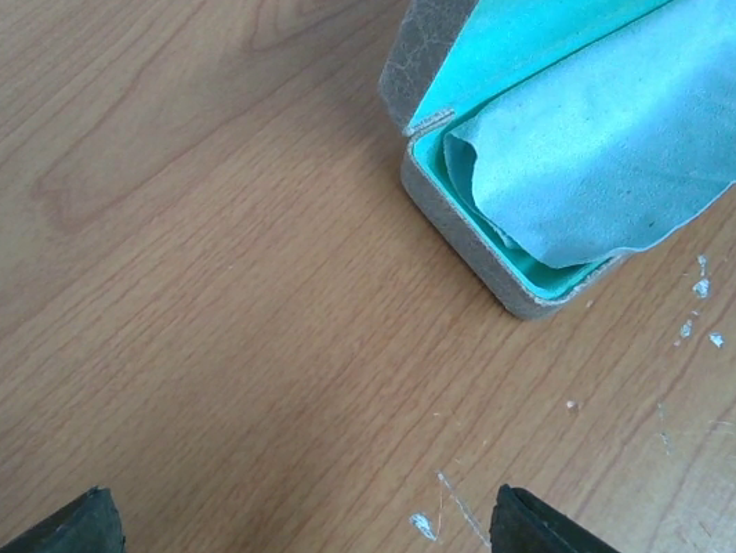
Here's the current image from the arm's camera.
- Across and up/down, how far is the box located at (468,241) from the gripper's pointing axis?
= Right by 4.7 centimeters, up by 2.8 centimeters
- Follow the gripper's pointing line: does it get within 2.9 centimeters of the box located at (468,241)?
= Nope
